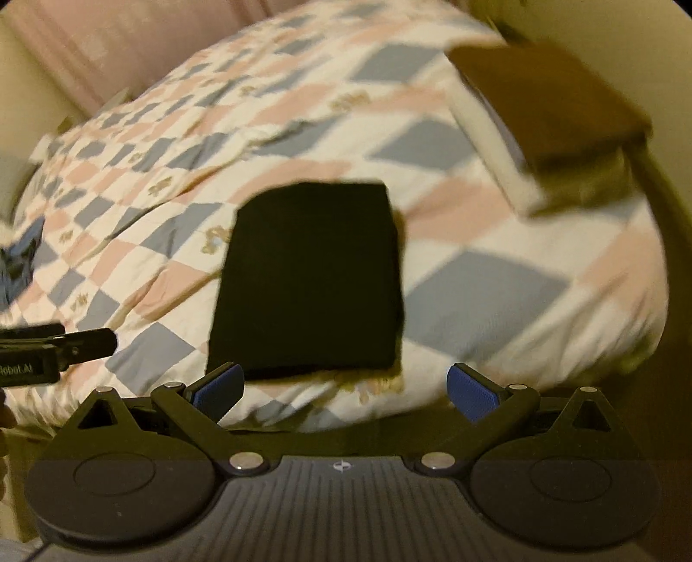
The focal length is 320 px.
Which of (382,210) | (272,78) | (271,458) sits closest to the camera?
(271,458)

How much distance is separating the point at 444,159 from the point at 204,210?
41.3cm

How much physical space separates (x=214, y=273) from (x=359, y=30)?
0.670 metres

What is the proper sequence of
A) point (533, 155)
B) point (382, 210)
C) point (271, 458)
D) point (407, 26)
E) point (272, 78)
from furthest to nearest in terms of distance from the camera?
point (272, 78), point (407, 26), point (382, 210), point (533, 155), point (271, 458)

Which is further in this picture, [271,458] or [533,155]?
[533,155]

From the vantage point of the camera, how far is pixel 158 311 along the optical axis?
475 millimetres

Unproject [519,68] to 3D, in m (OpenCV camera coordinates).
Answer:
(0.230, -0.299, 0.302)

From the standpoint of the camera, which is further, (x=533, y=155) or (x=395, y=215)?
(x=395, y=215)

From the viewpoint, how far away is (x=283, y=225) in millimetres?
398

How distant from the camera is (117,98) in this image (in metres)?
1.362

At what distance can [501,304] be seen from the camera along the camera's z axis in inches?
12.24

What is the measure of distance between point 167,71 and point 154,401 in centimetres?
226.4

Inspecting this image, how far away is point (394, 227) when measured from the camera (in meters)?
0.375

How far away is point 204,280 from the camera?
0.465 meters

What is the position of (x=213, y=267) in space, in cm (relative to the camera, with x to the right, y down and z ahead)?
(-20.1, -4.2, 46.7)

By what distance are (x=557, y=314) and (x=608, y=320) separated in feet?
0.256

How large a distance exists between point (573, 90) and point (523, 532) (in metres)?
0.456

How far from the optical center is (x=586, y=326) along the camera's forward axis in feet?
0.949

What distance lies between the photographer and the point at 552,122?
0.271 m

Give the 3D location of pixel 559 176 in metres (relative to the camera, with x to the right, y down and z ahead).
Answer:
(0.260, -0.144, 0.311)

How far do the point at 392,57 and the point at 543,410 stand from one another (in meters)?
0.697

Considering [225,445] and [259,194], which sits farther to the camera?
[259,194]

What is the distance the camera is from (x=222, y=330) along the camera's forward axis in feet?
1.238
